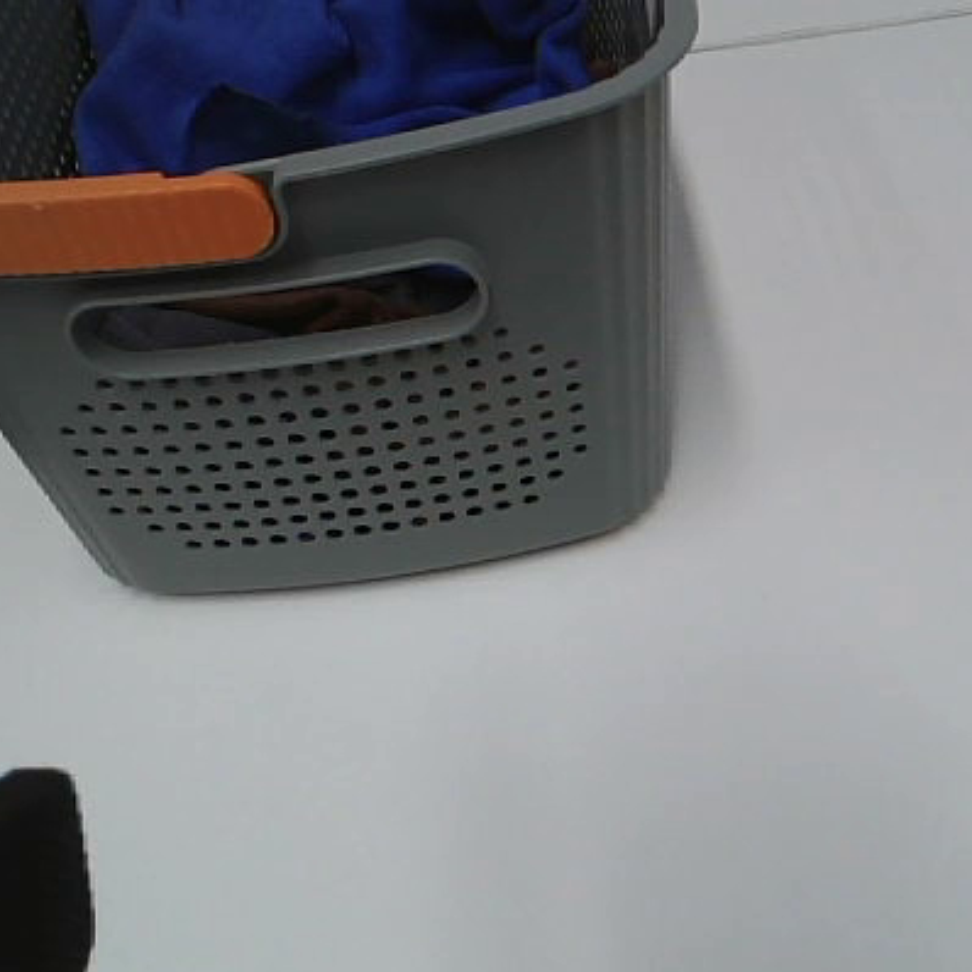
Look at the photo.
**Question:** Aligning with the orange handle at pixel column 123, row 221. Lateral correction? Vertical correction, in cm? Use signs: + is left and down.
**Answer:** (10.9, -3.7)

**Question:** gap between jaw tips and the royal-blue towel at pixel column 233, row 98, in cm?
**Answer:** 41.8

**Question:** lateral delta fingertips to the grey perforated basket at pixel column 487, row 428
Give it in cm. Use signs: + is left.
**Answer:** 2.1

